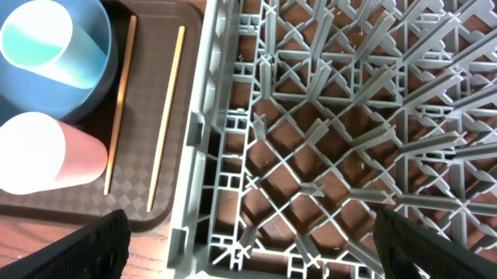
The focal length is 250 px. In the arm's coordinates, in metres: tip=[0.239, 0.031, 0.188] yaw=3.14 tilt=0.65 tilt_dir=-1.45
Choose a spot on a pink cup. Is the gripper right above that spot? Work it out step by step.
Pink cup: pixel (52, 155)
Spot straight below the gripper: (262, 206)
Error right in the picture ≈ -0.188 m
Error up in the picture ≈ 0.047 m
Picture right, in the arm's axes = (cos(yaw), sin(yaw)) = (cos(3.14), sin(3.14)) = (-1.000, 0.002)
Picture up, in the arm's axes = (-sin(yaw), cos(yaw)) = (-0.002, -1.000)
Move = error right × picture right + error up × picture up = -0.188 × (-1.000, 0.002) + 0.047 × (-0.002, -1.000) = (0.188, -0.047) m
Goal = tip + move = (0.239, 0.031) + (0.188, -0.047) = (0.427, -0.016) m
Length of the move = √(0.188² + (-0.047)²) = 0.194 m
Lined up (within 0.02 m)? 0.194 ≥ 0.02, so no
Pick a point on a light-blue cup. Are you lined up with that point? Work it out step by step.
Light-blue cup: pixel (49, 47)
Spot straight below the gripper: (262, 206)
Error right in the picture ≈ -0.237 m
Error up in the picture ≈ 0.175 m
Picture right, in the arm's axes = (cos(yaw), sin(yaw)) = (cos(3.14), sin(3.14)) = (-1.000, 0.002)
Picture up, in the arm's axes = (-sin(yaw), cos(yaw)) = (-0.002, -1.000)
Move = error right × picture right + error up × picture up = -0.237 × (-1.000, 0.002) + 0.175 × (-0.002, -1.000) = (0.237, -0.175) m
Goal = tip + move = (0.239, 0.031) + (0.237, -0.175) = (0.476, -0.144) m
Length of the move = √(0.237² + (-0.175)²) = 0.295 m
Lined up (within 0.02 m)? 0.295 ≥ 0.02, so no
